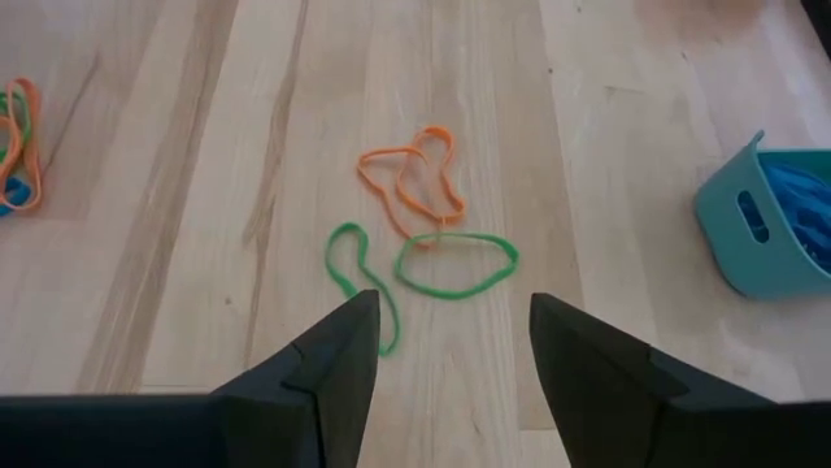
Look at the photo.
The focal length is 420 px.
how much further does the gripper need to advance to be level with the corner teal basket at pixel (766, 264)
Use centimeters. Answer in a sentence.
The corner teal basket at pixel (766, 264) lies ahead of the gripper tips, along the gripper axis, by 12.8 cm.
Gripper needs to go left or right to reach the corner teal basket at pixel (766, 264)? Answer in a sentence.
The side of the gripper that the corner teal basket at pixel (766, 264) is on is the right.
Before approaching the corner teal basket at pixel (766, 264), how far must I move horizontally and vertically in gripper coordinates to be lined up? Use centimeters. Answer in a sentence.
In the end effector's frame, pointing the fingers straight at the corner teal basket at pixel (766, 264) calls for a shift of 19.4 cm right and 4.7 cm down.
